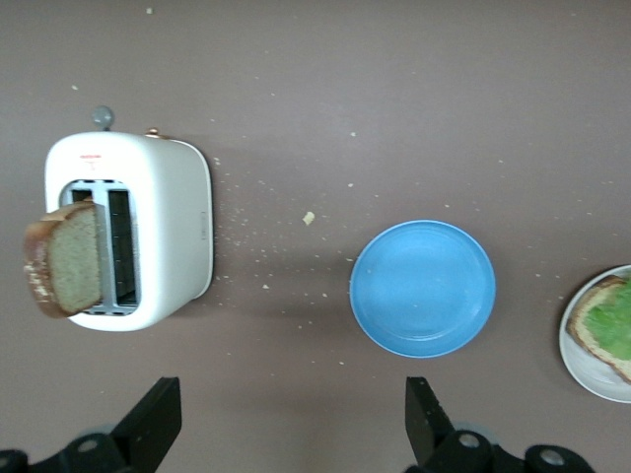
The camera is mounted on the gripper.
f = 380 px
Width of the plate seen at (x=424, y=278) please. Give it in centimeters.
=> Approximately 19.9 centimeters.
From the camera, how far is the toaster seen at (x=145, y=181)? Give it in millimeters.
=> Approximately 397 millimeters.
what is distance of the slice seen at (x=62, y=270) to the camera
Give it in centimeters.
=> Approximately 36.0 centimeters.
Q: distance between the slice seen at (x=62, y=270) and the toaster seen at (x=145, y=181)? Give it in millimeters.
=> Approximately 116 millimeters.
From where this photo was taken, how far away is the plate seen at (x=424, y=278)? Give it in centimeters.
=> Approximately 54.3 centimeters.
